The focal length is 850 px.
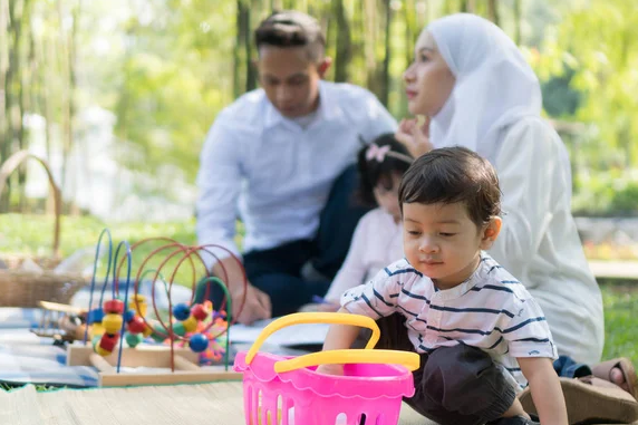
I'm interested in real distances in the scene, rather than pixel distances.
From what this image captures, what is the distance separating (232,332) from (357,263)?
532 millimetres

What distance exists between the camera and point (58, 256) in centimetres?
375

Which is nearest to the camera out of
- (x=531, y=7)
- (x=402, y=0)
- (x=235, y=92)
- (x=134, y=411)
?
(x=134, y=411)

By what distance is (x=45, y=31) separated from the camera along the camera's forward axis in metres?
8.27

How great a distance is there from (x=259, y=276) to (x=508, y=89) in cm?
142

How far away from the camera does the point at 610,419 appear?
2.02 m

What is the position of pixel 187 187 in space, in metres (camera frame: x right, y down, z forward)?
(-2.56, -0.48, 16.63)

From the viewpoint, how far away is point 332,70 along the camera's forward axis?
5365mm

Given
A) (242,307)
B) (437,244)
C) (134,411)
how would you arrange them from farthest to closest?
1. (242,307)
2. (134,411)
3. (437,244)

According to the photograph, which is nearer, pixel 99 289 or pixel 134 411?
pixel 134 411

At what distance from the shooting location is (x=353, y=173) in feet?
11.7

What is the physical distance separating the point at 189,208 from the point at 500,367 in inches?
579

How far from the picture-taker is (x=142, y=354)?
263cm

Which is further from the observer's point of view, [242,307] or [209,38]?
[209,38]

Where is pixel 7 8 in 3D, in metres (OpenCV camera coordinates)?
(-2.25, -1.47, 6.15)

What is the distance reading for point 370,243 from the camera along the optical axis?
10.3ft

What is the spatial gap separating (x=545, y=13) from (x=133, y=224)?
22.6 meters

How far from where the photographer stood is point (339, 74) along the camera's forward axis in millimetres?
5169

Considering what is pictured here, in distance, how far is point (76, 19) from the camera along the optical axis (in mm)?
7509

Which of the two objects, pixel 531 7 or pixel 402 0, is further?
pixel 531 7

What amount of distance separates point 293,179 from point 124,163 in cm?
1147

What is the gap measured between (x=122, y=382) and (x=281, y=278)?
3.80ft

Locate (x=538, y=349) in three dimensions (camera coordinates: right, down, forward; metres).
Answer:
(0.42, 0.26, 1.63)
